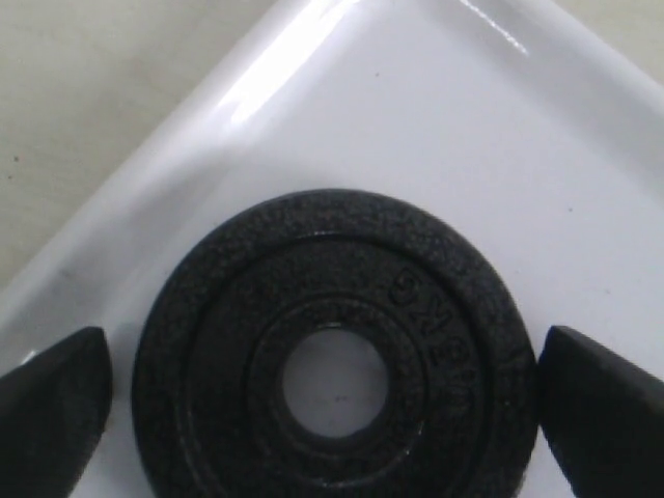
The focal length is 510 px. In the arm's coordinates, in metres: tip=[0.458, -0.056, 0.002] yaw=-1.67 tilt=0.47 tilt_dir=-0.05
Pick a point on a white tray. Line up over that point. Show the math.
White tray: pixel (488, 113)
Where the gripper would land: (327, 361)
Gap right in the image ≈ 0.041 m
Gap up in the image ≈ 0.064 m
Image right, in the arm's axes = (cos(yaw), sin(yaw)) = (cos(-1.67), sin(-1.67)) = (-0.099, -0.995)
Image up, in the arm's axes = (-sin(yaw), cos(yaw)) = (0.995, -0.099)
Move = gap right · image right + gap up · image up = 0.041 · (-0.099, -0.995) + 0.064 · (0.995, -0.099) = (0.060, -0.047) m
Goal = tip + move = (0.458, -0.056) + (0.060, -0.047) = (0.518, -0.103) m
Length of the move = √(0.060² + (-0.047)²) = 0.076 m
Lined up before moving (within 0.02 m)? 0.076 ≥ 0.02, so no
